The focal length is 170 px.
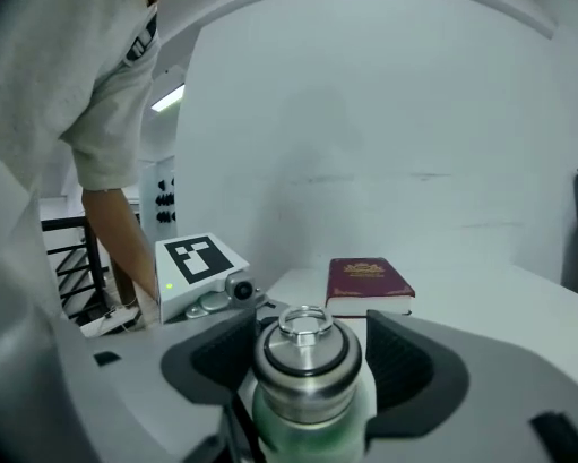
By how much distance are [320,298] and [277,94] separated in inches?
26.96

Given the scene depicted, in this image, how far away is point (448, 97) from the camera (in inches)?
12.86

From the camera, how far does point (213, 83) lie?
2.070 feet

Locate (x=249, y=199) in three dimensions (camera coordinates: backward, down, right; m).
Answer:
(-0.615, -0.115, -0.145)

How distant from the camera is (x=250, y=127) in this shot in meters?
0.58

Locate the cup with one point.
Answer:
[309, 379]

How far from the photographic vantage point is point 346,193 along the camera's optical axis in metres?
0.49

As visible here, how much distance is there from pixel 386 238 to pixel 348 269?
17.7 cm

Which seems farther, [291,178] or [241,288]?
[291,178]

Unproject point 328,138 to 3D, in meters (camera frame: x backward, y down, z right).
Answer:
(-0.490, -0.295, 0.120)

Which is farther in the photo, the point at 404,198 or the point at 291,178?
the point at 291,178

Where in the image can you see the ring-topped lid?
(307, 354)

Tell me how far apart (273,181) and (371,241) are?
14.86 inches

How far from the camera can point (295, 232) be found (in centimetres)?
56.5

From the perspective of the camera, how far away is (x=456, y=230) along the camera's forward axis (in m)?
0.38

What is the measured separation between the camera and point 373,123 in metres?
0.43

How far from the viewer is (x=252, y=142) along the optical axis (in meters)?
0.58

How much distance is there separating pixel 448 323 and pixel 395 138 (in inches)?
19.61

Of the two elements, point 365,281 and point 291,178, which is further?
point 291,178
